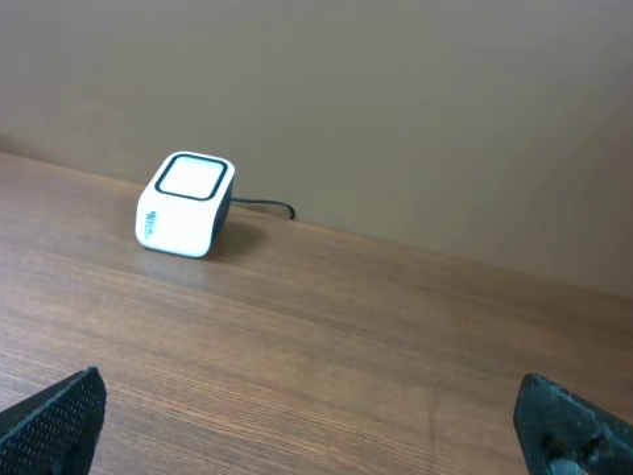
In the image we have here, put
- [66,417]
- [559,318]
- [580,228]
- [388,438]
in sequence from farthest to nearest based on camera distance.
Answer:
[580,228], [559,318], [388,438], [66,417]

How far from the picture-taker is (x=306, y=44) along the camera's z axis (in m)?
0.544

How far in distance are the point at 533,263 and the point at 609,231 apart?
0.102m

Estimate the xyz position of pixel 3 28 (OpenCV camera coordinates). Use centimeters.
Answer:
(-45.2, -30.2, 60.3)

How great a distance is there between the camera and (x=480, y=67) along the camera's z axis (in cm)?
52.0

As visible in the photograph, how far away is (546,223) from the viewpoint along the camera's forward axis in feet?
1.921

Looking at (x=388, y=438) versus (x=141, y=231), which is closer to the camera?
(x=388, y=438)

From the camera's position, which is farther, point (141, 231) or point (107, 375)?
point (141, 231)

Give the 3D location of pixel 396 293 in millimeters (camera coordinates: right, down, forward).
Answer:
(94, 66, 505)

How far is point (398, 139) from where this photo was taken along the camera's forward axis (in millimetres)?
573

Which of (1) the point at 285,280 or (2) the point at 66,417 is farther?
(1) the point at 285,280

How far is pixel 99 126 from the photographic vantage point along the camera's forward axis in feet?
2.100

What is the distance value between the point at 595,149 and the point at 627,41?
0.124 metres

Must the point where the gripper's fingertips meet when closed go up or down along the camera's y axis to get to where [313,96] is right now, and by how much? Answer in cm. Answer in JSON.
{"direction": "up", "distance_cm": 22.2}

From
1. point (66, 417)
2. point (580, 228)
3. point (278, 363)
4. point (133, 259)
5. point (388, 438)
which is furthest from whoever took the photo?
point (580, 228)

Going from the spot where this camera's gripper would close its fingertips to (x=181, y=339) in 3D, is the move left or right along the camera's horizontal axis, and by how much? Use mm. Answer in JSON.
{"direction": "left", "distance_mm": 116}

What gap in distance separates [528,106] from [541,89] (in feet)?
0.077

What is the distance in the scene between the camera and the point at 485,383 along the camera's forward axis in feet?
1.282

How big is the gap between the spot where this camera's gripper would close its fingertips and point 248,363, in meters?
0.279

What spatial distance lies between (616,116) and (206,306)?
1.725 feet

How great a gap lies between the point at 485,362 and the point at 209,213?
0.328 meters

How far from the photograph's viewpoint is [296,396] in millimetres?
337

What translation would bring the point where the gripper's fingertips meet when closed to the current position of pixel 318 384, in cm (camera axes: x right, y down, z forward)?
(0.3, 8.6, 25.6)

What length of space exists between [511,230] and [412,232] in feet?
0.442

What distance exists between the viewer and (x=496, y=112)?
0.539m

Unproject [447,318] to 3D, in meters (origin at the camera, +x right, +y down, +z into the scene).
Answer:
(0.145, 0.090, 0.475)

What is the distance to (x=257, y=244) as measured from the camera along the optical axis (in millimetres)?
553
